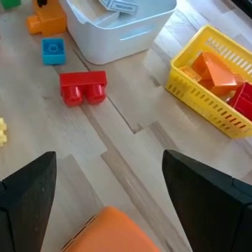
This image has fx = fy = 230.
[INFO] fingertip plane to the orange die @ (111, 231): 2.0in
